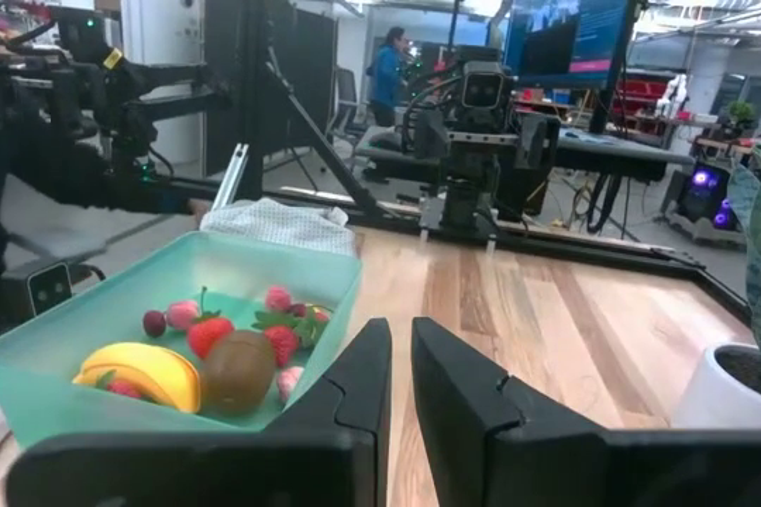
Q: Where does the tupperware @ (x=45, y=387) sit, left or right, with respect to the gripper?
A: The tupperware @ (x=45, y=387)? left.
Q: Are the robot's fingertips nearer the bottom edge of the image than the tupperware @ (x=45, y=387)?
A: No.
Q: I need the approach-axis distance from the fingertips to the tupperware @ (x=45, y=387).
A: 0.112m more.
